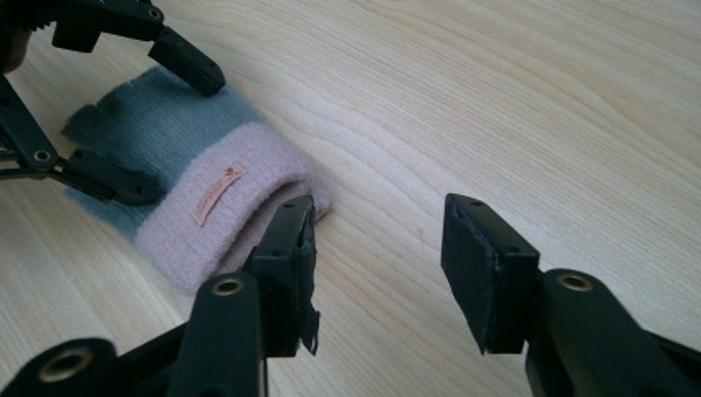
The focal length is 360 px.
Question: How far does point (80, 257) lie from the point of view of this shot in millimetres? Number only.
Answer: 198

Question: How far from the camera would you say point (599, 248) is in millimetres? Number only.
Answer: 173

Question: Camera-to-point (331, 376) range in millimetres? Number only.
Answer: 161

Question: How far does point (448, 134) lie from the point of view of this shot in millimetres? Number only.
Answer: 207

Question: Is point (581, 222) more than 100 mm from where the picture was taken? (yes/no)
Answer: yes

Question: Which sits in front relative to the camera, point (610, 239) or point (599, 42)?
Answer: point (610, 239)

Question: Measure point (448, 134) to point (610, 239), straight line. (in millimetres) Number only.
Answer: 96

